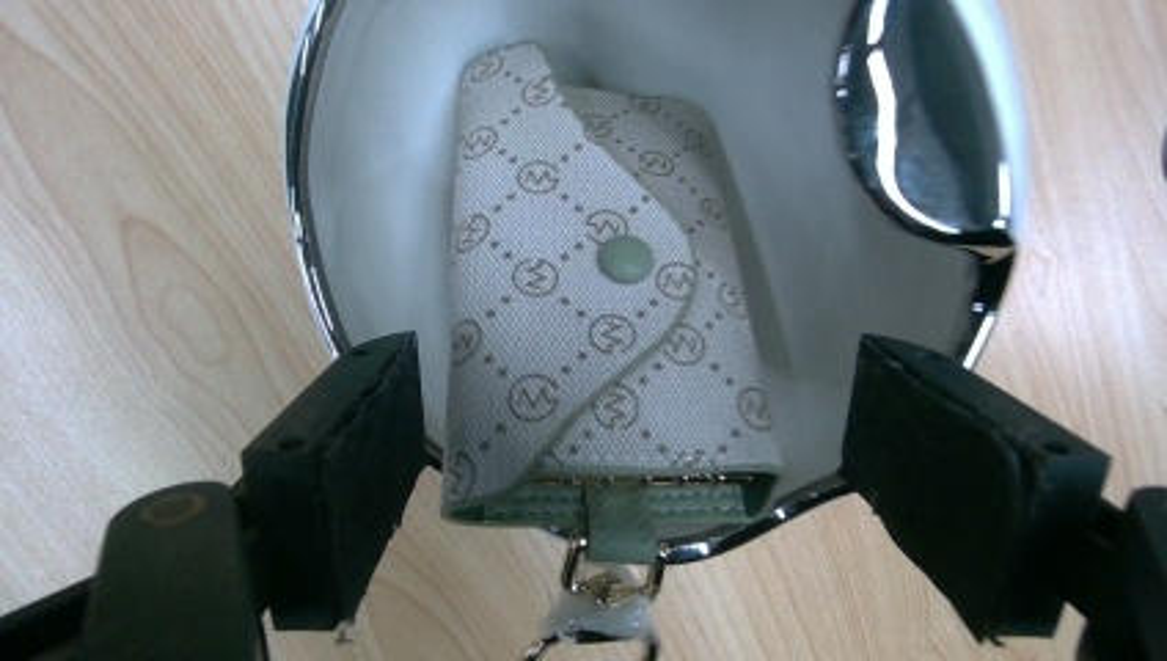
If you cropped rows off the bottom of the photo one at a time, which of the grey monogram-patterned pouch at pixel <615, 444> or the green snap button at pixel <626, 254> would disappear first?
the grey monogram-patterned pouch
In pixel coordinates where y counts downward from the top row, which of the grey monogram-patterned pouch at pixel <615, 444> or the green snap button at pixel <626, 254> has the smaller y value?
the green snap button
